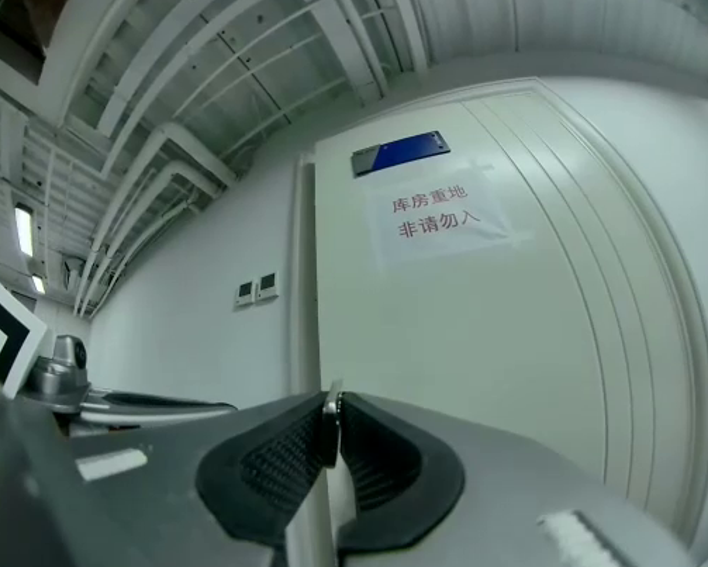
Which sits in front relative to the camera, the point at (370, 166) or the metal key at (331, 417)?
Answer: The metal key at (331, 417).
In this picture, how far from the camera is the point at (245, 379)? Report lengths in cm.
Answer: 56.3 cm.
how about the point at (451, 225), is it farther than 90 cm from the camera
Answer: No.
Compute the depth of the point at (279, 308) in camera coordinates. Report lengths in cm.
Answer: 59.8 cm.
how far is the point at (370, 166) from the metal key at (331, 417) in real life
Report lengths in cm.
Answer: 62.3 cm.
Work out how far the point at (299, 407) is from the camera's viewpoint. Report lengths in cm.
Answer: 8.4 cm.
